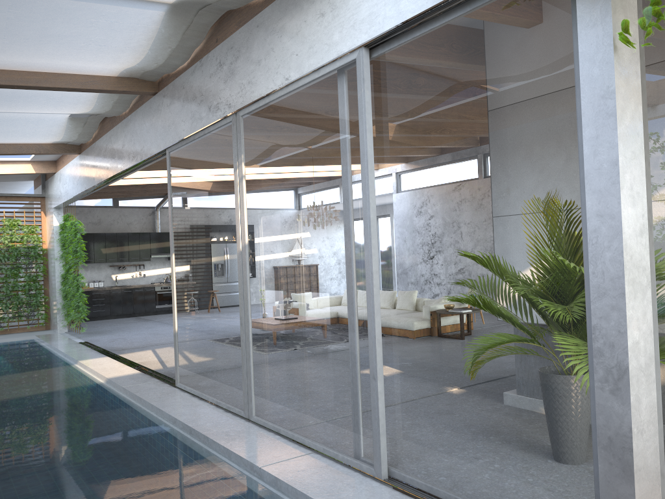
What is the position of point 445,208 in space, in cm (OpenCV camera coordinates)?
(63, -23, 321)

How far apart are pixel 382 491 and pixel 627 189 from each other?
2.22 m

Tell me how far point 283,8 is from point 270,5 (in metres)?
0.22

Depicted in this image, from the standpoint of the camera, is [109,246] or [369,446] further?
[109,246]

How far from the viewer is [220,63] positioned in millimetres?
5338

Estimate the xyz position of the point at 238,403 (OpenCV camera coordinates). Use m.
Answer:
(-0.87, 1.41, 5.28)

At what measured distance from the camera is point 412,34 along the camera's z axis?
3.38m

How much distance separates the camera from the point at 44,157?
1176cm

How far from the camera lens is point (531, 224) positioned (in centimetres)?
276

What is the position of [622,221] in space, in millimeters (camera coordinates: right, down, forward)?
(1161, -113, 2306)

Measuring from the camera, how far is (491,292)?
117 inches

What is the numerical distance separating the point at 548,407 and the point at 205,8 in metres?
4.31

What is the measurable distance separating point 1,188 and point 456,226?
1268 cm

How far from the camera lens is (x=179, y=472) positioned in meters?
4.07

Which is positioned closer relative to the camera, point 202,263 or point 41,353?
point 202,263

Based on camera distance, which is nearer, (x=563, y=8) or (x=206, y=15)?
(x=563, y=8)

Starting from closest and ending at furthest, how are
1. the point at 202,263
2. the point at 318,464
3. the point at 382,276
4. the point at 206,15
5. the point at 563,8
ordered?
the point at 563,8
the point at 382,276
the point at 318,464
the point at 206,15
the point at 202,263

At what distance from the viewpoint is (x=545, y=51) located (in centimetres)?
267

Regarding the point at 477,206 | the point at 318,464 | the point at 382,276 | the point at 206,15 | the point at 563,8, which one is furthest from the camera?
the point at 206,15

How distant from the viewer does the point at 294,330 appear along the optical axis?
4420 millimetres

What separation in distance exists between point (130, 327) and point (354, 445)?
33.8 ft

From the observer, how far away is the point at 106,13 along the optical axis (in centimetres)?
495

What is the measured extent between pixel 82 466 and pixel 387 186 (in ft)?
10.0
